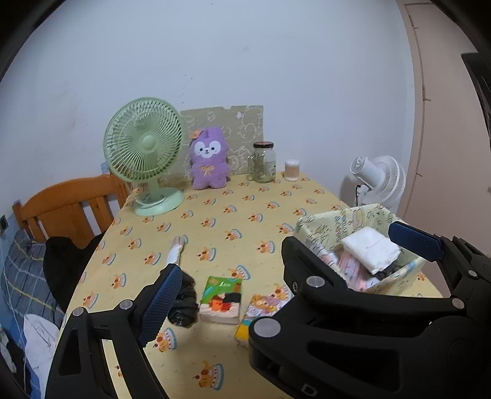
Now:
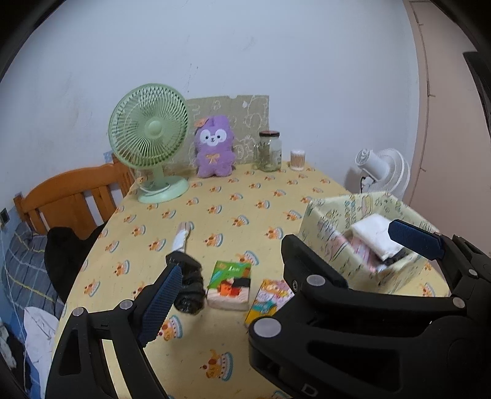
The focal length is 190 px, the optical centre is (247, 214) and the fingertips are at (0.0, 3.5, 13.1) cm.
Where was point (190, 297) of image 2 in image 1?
[183, 312]
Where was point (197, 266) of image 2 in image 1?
[190, 281]
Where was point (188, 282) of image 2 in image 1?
[181, 296]
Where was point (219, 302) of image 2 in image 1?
[211, 316]
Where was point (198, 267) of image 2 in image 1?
[191, 282]
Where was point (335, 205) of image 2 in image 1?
[325, 220]
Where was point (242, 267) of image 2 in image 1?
[233, 282]
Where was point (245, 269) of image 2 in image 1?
[236, 284]
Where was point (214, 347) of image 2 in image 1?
[206, 358]
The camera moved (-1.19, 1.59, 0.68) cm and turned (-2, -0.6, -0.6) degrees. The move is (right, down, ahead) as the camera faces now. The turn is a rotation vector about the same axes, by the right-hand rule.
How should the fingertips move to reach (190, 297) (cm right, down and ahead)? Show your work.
In image 1: (183, 312)
Lens distortion: too large to triangulate
Estimated depth ≈ 21.1 cm
Right of the camera ≈ -7.1 cm
Down from the camera ≈ 10.2 cm
Offset = (right, down, depth) - fingertips = (-7.1, 10.2, 21.1) - (0.0, 3.5, 13.1) = (-7.1, 6.7, 8.0) cm
Would closing now pinch that exact spot? no
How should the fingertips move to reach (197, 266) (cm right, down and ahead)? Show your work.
In image 1: (190, 281)
Lens distortion: small
Corrected for the turn = (190, 281) rotated by (2, 0.6, 0.6) degrees = (192, 273)
Disparity in y = 273 - 266 = 7 px, too small to triangulate
Estimated depth ≈ 27.4 cm
Right of the camera ≈ -7.7 cm
Down from the camera ≈ 7.9 cm
Offset = (right, down, depth) - fingertips = (-7.7, 7.9, 27.4) - (0.0, 3.5, 13.1) = (-7.7, 4.4, 14.3) cm
Would closing now pinch that exact spot? no
